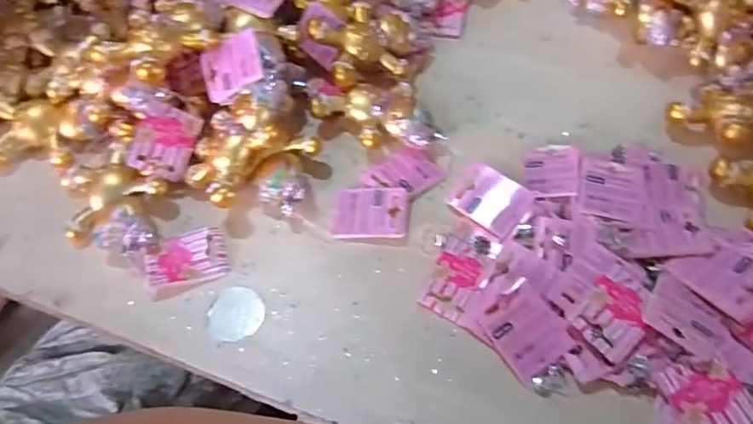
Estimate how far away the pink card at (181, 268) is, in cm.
43.6
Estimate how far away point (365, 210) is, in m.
0.45
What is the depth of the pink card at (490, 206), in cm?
44.4
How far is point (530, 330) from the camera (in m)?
0.38
